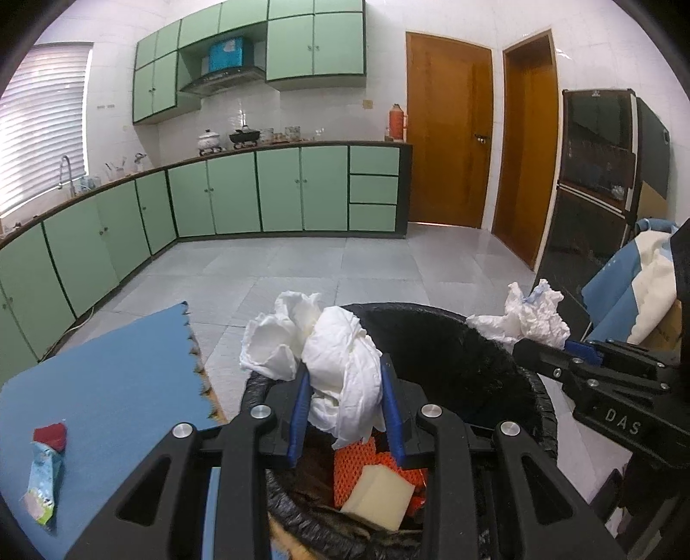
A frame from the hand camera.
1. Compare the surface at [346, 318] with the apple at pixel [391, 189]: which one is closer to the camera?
There isn't an apple in this view.
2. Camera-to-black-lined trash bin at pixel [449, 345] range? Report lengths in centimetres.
35.5 centimetres
